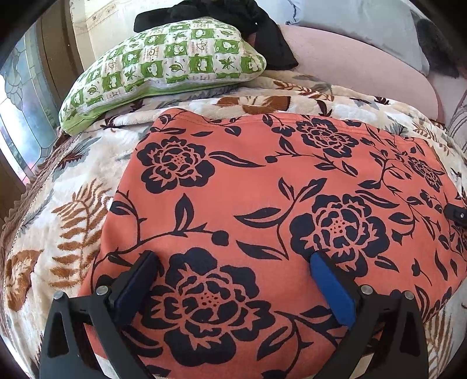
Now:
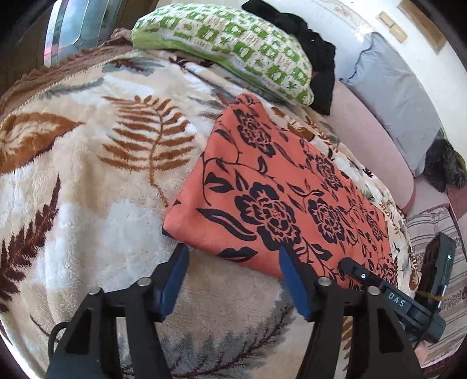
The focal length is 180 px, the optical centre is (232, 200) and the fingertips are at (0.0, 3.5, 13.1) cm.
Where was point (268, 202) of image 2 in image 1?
[195, 283]
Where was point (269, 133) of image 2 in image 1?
[204, 143]
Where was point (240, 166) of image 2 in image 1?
[145, 244]
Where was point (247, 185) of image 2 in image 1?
[161, 268]
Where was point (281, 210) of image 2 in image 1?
[222, 286]
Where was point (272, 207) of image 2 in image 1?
[203, 289]
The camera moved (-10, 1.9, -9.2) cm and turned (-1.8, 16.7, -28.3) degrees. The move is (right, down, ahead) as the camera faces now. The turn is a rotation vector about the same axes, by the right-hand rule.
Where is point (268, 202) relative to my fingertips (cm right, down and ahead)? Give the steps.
In image 1: (195, 283)
Lens distortion: small
Without the rotation = (195, 283) rotated by (1.8, -16.7, 28.3) degrees = (98, 243)
Disparity in x = 98 - 268 = -170 px
Pixels from centre = 98 - 232 = -134 px
Depth = (focal length * move right - pixels from centre * move ahead) / disparity = (180 * (-10) - (-134) * (-9.2)) / (-170) = (-1800 - 1232.8) / (-170) = -3032.8 / (-170) = 17.8 cm
Right of the camera = (x - centre x) * depth / focal length = (268 - 232) * 17.8 / 180 = 3.6 cm
Down from the camera = (y - centre y) * depth / focal length = (202 - 200) * 17.8 / 180 = 0.2 cm
From the fingertips = (right, down, depth) - fingertips = (3.6, 0.2, 17.8) - (0.0, 3.5, 13.1) = (3.6, -3.3, 4.7) cm
Between the fingers? no
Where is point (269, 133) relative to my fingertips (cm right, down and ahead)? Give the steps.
In image 1: (204, 143)
Lens distortion: small
Without the rotation = (204, 143) rotated by (1.8, -16.7, 28.3) degrees = (184, 112)
Disparity in x = 184 - 269 = -85 px
Pixels from centre = 184 - 232 = -48 px
Depth = (focal length * move right - pixels from centre * move ahead) / disparity = (180 * (-10) - (-48) * (-9.2)) / (-85) = (-1800 - 441.6) / (-85) = -2241.6 / (-85) = 26.4 cm
Right of the camera: about 5.8 cm
Down from the camera: about -10.5 cm
From the fingertips = (right, down, depth) - fingertips = (5.8, -10.5, 26.4) - (0.0, 3.5, 13.1) = (5.8, -14.0, 13.3) cm
Between the fingers? no
